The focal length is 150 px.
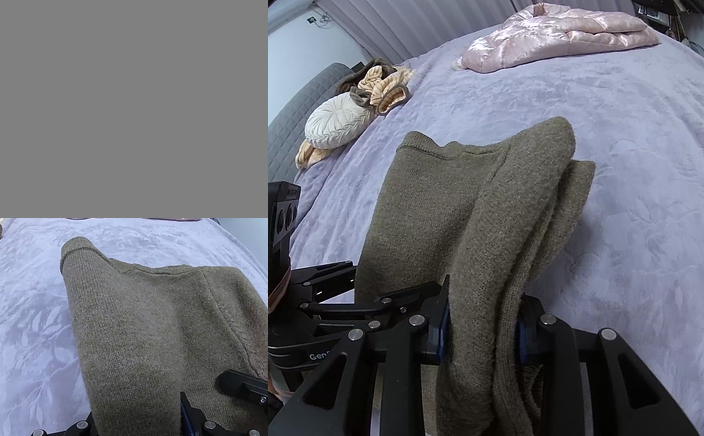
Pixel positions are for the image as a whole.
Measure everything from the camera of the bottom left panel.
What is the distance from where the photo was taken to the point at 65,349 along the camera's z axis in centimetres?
17.8

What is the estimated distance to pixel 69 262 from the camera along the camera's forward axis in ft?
0.401

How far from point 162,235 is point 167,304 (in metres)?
0.311

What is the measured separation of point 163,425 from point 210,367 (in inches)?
2.77

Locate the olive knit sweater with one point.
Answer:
(145, 325)

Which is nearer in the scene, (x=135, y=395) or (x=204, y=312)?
(x=135, y=395)

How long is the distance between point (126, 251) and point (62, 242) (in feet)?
0.509

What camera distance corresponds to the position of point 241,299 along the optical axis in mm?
127

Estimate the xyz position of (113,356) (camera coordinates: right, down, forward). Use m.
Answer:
(-0.011, 0.016, 0.081)

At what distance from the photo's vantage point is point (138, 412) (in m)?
0.067

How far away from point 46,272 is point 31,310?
0.273 ft

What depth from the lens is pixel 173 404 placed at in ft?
0.251

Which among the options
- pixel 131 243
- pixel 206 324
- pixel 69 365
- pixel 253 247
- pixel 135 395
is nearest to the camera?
pixel 135 395

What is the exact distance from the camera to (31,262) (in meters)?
0.248

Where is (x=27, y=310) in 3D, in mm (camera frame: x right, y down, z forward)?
(-165, -34, 198)

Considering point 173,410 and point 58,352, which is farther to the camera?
point 58,352

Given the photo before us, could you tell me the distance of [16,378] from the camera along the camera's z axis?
150 mm

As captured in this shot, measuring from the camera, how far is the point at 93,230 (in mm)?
329
